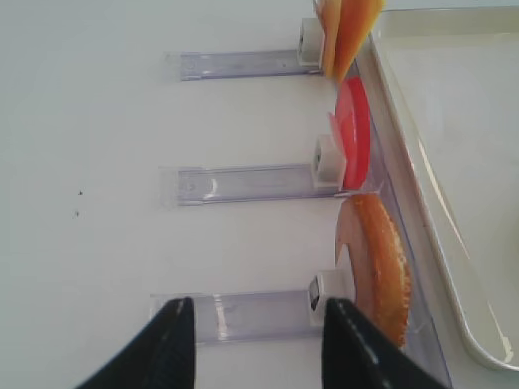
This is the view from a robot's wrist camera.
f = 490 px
**Question:** Closer to the TCP: the thin pale yellow-orange cheese slices at (349, 17) or the red round tomato slice at (353, 132)?
**Answer:** red round tomato slice

